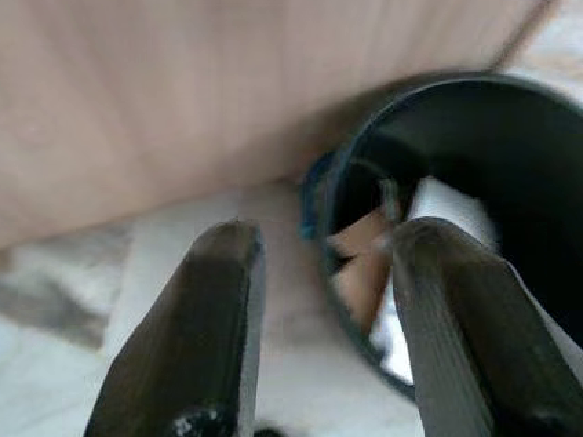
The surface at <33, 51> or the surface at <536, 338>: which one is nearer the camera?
It's the surface at <536, 338>.

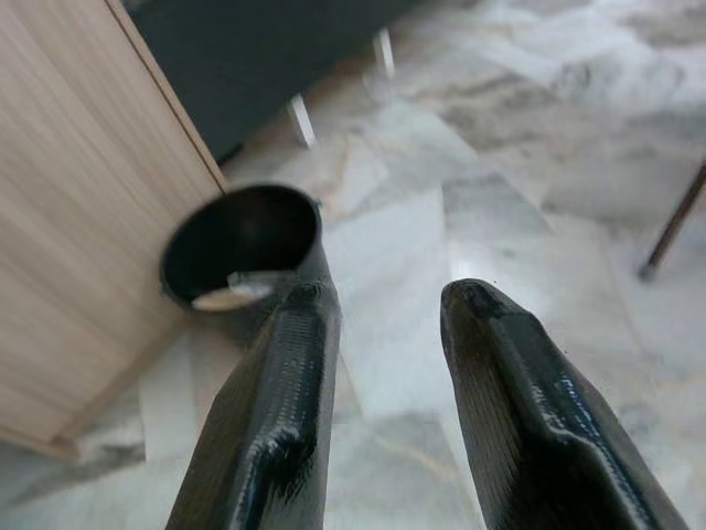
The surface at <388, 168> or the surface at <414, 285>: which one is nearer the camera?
It's the surface at <414, 285>.

